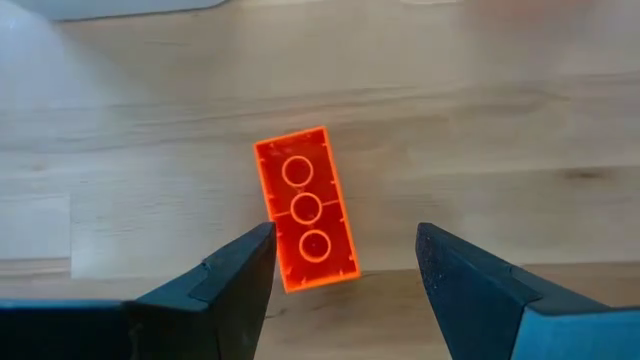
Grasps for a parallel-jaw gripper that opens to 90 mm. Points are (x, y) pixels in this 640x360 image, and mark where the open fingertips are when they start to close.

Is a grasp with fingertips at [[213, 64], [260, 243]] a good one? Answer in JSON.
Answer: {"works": false, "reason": "slips"}

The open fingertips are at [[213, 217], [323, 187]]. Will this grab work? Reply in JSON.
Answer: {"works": false, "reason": "finger_hits_object"}

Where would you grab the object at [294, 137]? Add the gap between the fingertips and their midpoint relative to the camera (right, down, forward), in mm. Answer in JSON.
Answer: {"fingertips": [[253, 221], [366, 195]], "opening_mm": 55, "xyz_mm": [-6, 12, 153]}

